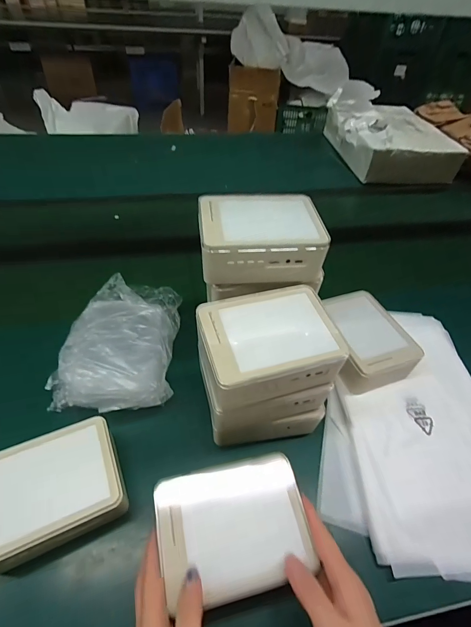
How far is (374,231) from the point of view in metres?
1.321

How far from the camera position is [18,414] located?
63.1 cm

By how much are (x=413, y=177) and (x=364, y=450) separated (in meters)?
0.857

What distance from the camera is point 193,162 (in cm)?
91.5

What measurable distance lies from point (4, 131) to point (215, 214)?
5.134 feet

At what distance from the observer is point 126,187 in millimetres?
861

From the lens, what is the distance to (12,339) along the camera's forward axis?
25.90 inches

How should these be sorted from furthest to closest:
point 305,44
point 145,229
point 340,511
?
point 305,44 > point 145,229 > point 340,511

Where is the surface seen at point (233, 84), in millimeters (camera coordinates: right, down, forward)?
(-11, -1444, 2106)

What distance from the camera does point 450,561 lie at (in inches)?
14.33

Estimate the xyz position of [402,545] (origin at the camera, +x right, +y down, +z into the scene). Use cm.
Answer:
(18.2, 25.3, 36.3)

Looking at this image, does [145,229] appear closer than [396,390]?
No

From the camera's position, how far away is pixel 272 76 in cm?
210.9

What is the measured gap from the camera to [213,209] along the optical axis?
0.389m

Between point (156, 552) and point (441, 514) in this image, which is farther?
point (441, 514)

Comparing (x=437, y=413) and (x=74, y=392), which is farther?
(x=437, y=413)

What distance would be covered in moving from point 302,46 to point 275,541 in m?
2.674

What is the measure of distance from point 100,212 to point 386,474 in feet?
2.649

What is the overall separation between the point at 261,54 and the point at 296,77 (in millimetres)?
273

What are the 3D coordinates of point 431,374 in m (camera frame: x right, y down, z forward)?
(0.283, 0.088, 0.482)

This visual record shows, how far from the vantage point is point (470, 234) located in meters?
1.081

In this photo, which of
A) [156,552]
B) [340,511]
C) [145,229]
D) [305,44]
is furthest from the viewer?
[305,44]

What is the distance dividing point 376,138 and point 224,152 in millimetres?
402
